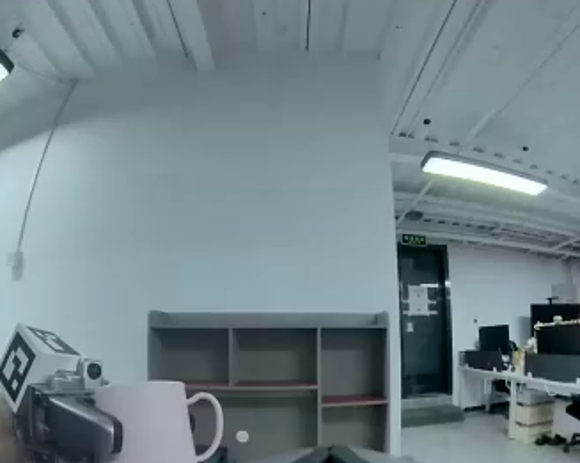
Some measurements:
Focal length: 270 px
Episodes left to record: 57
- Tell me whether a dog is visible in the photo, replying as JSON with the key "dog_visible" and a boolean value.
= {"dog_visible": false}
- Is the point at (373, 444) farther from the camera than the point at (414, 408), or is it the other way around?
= point at (414, 408)
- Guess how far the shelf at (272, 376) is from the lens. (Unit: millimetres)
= 928
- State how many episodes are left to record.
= There are 57 episodes left to record.
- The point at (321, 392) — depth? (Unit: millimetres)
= 909
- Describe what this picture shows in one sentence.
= A gripper with a black-and-white marker cube is beside a pale mug in an office, with an empty grey shelf unit against a white wall and desks with monitors off to the right.
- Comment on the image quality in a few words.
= Slightly soft, with a cool tint
